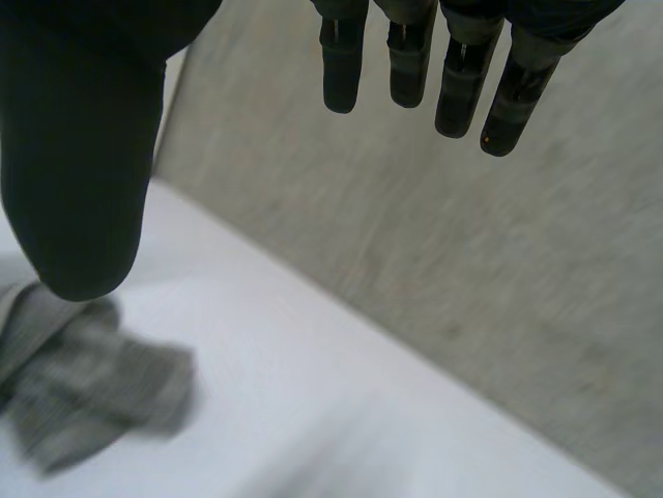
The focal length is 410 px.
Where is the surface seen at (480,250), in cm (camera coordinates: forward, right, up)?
(65.9, 24.6, -0.8)

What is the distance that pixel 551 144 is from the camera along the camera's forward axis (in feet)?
1.979

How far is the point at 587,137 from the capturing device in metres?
0.582

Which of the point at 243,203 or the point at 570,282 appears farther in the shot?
the point at 243,203

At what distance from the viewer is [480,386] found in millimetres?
673

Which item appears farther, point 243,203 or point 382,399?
point 243,203

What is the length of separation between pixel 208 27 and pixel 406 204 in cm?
59.3

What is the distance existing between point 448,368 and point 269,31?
0.724 metres

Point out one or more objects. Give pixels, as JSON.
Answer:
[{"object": "towel", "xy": [88, 400]}]

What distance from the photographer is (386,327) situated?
741 millimetres

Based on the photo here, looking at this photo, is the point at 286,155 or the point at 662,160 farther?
the point at 286,155

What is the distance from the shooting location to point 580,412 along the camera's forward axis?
609 millimetres

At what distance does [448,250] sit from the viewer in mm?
682

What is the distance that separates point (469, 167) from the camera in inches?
25.90

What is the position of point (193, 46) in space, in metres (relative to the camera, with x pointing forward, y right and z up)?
(0.909, -0.302, 0.447)

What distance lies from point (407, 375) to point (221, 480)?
0.360m

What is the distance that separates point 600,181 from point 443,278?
0.267 metres

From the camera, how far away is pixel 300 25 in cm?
77.9
